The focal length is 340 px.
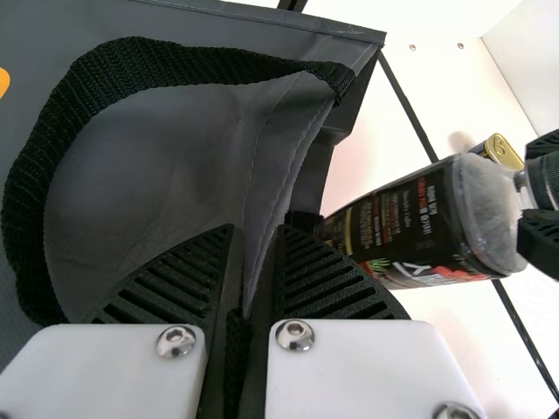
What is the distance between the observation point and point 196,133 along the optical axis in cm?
22.6

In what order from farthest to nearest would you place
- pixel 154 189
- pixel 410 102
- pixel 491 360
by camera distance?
1. pixel 410 102
2. pixel 491 360
3. pixel 154 189

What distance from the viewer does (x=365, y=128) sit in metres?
0.473

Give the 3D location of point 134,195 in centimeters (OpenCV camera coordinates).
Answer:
(-9.0, -0.5, 21.0)

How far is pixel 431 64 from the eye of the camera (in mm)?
586

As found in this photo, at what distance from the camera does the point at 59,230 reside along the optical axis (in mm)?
194

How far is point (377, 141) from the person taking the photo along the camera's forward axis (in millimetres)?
473

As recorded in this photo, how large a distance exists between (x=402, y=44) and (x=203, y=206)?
51.5cm

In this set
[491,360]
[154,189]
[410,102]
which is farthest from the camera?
[410,102]

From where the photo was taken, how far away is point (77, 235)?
0.196 m

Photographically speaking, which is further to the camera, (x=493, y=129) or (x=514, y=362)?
(x=493, y=129)

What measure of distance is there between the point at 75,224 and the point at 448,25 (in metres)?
0.665

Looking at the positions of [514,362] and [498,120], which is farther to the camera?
[498,120]

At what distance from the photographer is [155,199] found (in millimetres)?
215

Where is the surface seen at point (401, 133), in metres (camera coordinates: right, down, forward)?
(0.178, -0.104, 0.497)

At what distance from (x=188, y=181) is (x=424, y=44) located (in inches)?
22.02

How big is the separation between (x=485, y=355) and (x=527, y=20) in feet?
1.916

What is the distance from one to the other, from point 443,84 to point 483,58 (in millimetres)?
161

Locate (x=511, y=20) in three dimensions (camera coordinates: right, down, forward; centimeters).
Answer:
(43.2, -34.2, 62.9)

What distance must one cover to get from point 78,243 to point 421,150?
458mm

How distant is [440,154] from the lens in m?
0.516

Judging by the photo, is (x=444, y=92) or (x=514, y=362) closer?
(x=514, y=362)

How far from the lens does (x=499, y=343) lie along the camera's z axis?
1.430ft
